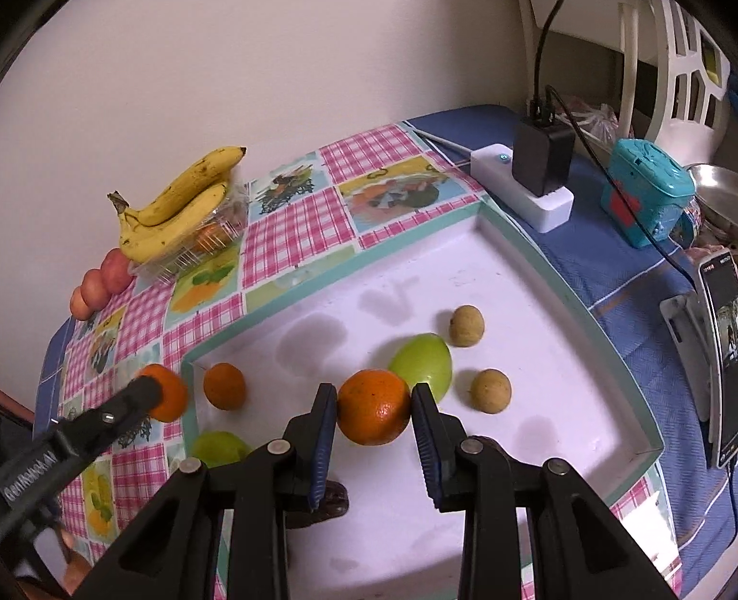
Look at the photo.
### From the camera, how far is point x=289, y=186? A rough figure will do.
0.38 metres

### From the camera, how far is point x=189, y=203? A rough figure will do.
0.33 metres

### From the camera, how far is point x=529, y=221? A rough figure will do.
0.24 metres

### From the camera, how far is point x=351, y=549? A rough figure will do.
0.14 metres

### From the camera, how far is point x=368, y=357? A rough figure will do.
0.21 metres

